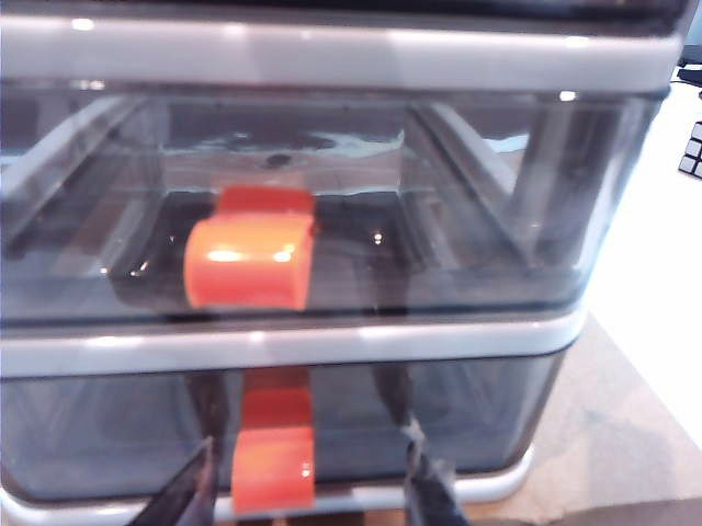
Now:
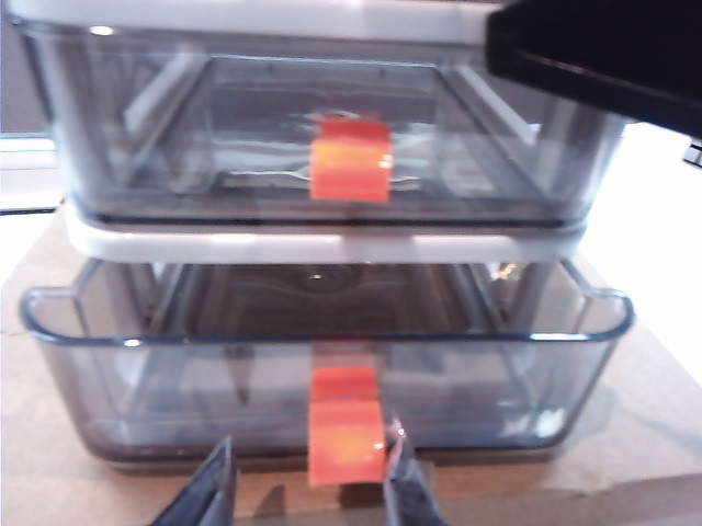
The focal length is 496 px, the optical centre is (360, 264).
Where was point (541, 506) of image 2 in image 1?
out of view
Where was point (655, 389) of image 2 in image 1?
[616, 408]
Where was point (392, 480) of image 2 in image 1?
on the gripper
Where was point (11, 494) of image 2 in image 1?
out of view
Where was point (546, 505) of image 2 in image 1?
out of view
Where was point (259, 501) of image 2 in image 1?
out of view
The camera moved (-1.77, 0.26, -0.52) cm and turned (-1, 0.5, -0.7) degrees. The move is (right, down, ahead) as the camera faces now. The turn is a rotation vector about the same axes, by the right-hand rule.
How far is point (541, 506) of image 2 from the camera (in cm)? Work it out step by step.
Same point in image 1: out of view, so can't triangulate
Estimated depth ~ 12.8 cm
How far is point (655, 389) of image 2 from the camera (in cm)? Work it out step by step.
Same point in image 1: (616, 408)
Lens distortion: small
With the camera's turn undone = (616, 408) rotated by (1, -0.5, 0.7) degrees = (608, 401)
Parallax in x = 608 - 655 = -47 px
Pixels from centre = 608 - 360 = 248 px
Depth = (focal length * move right - pixels from centre * move ahead) / parallax = (496 * (-1.77) - 248 * (-0.52)) / (-47) = (-877.92 - (-128.96)) / (-47) = -748.96 / (-47) = 15.9 cm
